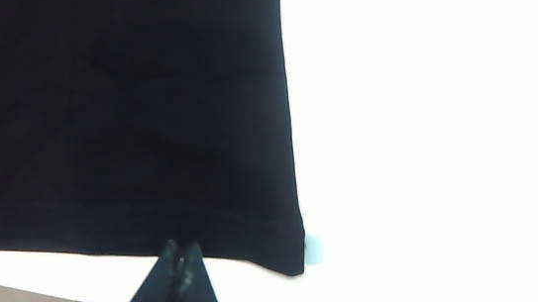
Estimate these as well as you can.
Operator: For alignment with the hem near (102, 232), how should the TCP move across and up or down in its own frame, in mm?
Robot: 54 mm left, 96 mm down
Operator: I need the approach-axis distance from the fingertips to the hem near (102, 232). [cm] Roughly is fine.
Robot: roughly 9 cm
